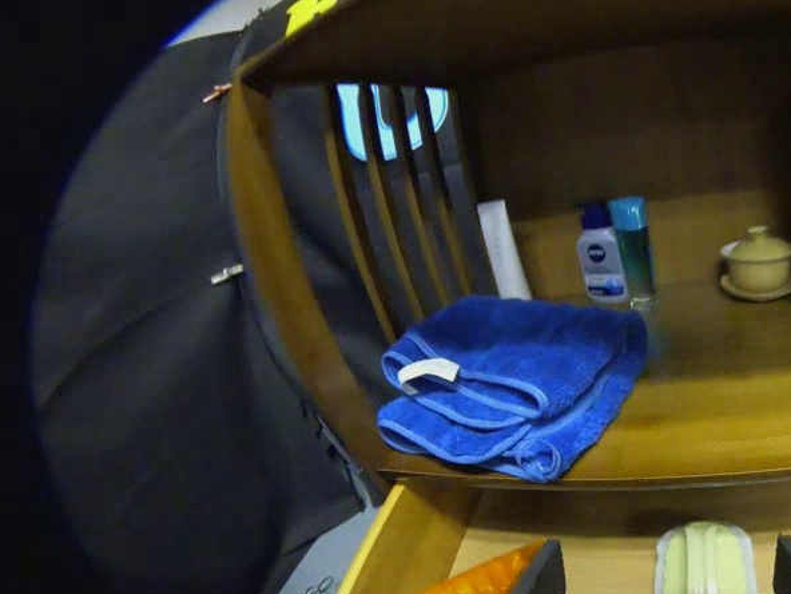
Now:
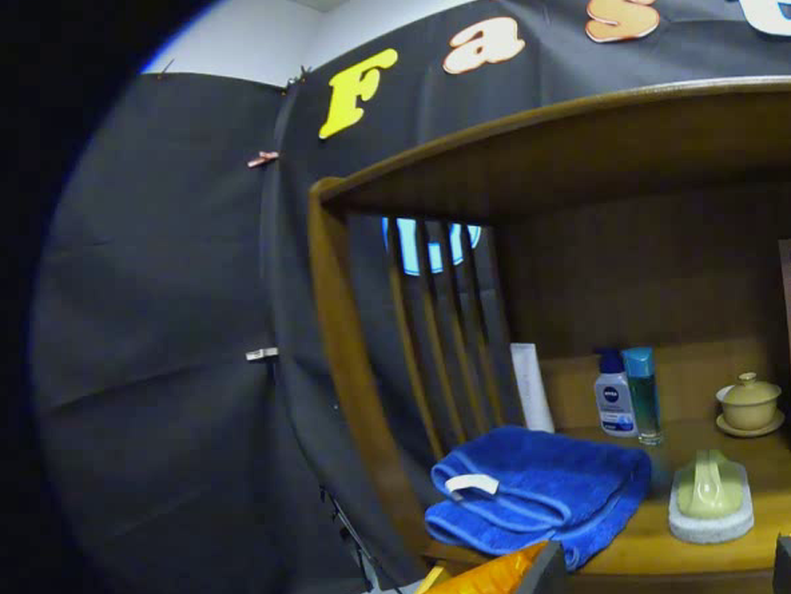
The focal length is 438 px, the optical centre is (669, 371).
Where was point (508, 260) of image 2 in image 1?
[474, 121]
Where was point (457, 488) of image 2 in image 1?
[410, 379]
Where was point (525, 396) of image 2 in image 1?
[496, 262]
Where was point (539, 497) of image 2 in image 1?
[508, 380]
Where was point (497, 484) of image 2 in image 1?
[458, 369]
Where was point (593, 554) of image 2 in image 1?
[580, 454]
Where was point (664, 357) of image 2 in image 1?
[658, 212]
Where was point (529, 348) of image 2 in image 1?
[499, 206]
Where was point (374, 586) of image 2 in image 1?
[367, 504]
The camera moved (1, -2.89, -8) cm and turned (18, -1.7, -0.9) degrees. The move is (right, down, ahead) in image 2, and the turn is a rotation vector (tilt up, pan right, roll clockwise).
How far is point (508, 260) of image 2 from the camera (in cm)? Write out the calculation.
In image 1: (474, 121)
Lens distortion: too large to triangulate
Depth ≈ 61.3 cm
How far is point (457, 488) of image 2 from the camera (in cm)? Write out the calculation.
In image 1: (410, 379)
Lens distortion: too large to triangulate
Depth ≈ 35.1 cm
